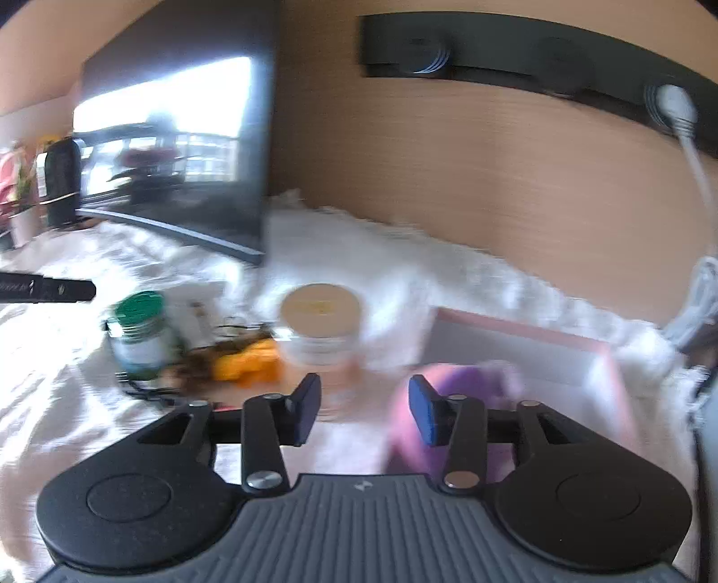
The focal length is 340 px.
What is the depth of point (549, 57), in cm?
21.2
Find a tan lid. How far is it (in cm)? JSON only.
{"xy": [317, 310], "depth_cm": 25.9}
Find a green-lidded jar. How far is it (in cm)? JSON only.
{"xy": [146, 345], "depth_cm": 27.4}
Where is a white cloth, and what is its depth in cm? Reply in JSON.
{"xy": [430, 274], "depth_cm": 36.7}
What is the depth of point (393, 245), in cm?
38.5
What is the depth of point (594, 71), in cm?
20.5
